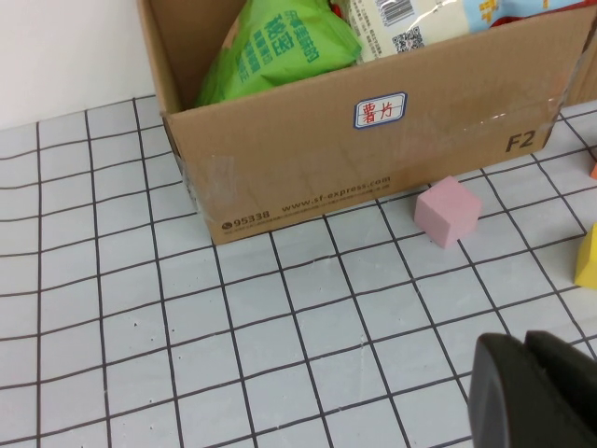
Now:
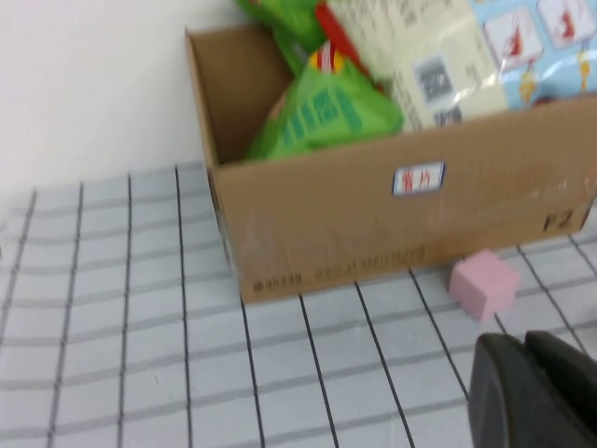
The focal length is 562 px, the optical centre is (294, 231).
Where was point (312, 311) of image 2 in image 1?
[282, 247]
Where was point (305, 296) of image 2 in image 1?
[275, 232]
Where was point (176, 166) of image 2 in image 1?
[134, 99]
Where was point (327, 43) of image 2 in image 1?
out of view
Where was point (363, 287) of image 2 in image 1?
[331, 220]
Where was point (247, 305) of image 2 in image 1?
[218, 245]
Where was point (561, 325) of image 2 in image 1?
[522, 245]
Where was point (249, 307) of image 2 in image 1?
[220, 247]
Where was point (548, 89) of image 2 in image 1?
[508, 7]
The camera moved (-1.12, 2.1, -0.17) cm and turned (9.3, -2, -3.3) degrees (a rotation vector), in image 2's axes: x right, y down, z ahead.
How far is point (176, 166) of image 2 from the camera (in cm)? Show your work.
In image 1: (134, 99)
Lens distortion: small
With the camera's turn undone = (134, 99) rotated by (-9.3, 2, 3.3) degrees = (164, 185)
Shift in y = 185 - 166 = 19 px
Pixels from centre = 185 - 231 = -46 px
Depth = (focal length * move down - pixels from centre * move ahead) / shift = (562 * 2.1 - (-46) * (-0.17)) / 19 = (1180.2 - 7.82) / 19 = 1172.38 / 19 = 61.7 cm
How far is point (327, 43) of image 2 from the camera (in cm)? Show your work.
In image 1: out of view, so can't triangulate
Depth: about 44.3 cm
